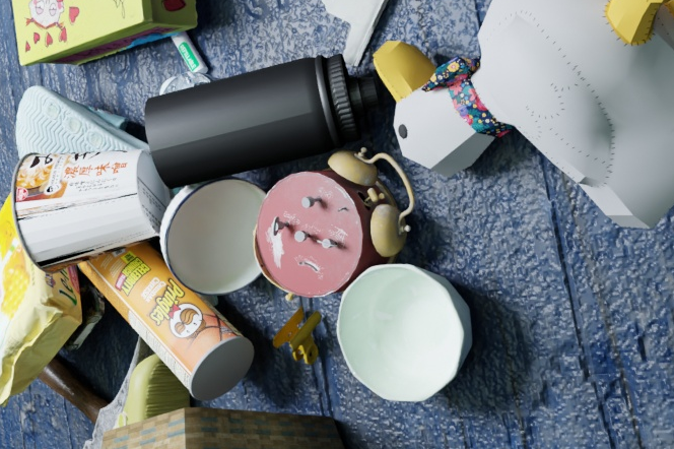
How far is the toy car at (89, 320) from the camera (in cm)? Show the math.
Opposite edges: (93, 285), (69, 351)
Actual size parallel to the image plane ≈ 7.7 cm
Apparent size = sqrt((93 - 69)^2 + (351 - 285)^2) = 70 px
Focal length ≈ 930 px
Depth = focal length * actual size / apparent size = 930 * 7.7 / 70 = 102.3 cm
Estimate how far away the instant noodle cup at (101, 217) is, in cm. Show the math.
Opposite edges: (11, 200), (170, 199)
Actual size parallel to the image plane ≈ 15.6 cm
Apparent size = sqrt((170 - 11)^2 + (200 - 199)^2) = 159 px
Depth = focal length * actual size / apparent size = 930 * 15.6 / 159 = 91.2 cm
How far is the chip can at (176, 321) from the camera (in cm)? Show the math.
Opposite edges: (108, 251), (230, 390)
Actual size parallel to the image plane ≈ 18.8 cm
Apparent size = sqrt((230 - 108)^2 + (390 - 251)^2) = 185 px
Depth = focal length * actual size / apparent size = 930 * 18.8 / 185 = 94.5 cm
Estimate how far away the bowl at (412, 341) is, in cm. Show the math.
Opposite edges: (403, 263), (403, 401)
Actual size parallel to the image plane ≈ 11.8 cm
Apparent size = 401 - 263 = 138 px
Depth = focal length * actual size / apparent size = 930 * 11.8 / 138 = 79.5 cm
